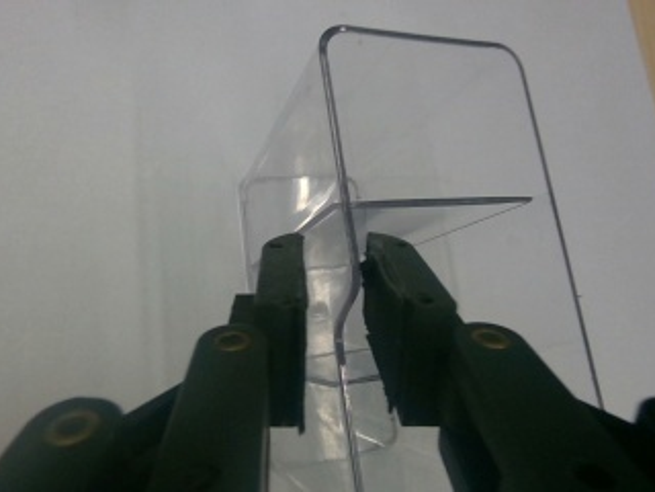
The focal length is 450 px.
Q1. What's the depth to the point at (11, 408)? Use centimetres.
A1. 14.6 centimetres

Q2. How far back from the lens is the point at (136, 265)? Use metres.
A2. 0.171 metres

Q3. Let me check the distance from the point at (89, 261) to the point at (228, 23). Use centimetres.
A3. 13.0 centimetres

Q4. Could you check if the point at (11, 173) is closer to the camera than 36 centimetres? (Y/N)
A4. Y

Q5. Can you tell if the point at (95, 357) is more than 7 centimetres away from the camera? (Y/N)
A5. Y

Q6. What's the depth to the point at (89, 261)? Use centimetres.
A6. 16.5 centimetres

